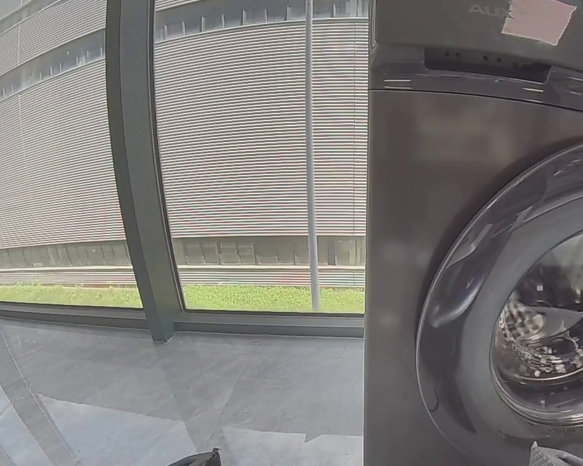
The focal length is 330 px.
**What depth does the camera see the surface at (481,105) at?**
Roughly 26.8 cm from the viewpoint.

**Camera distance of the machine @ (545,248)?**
It's about 26.7 cm away.

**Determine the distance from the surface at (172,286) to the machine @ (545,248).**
My estimate is 128.4 cm.

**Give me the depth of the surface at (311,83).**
102.2 cm or so.

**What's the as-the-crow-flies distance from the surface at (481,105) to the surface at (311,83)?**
Roughly 83.9 cm in a straight line.

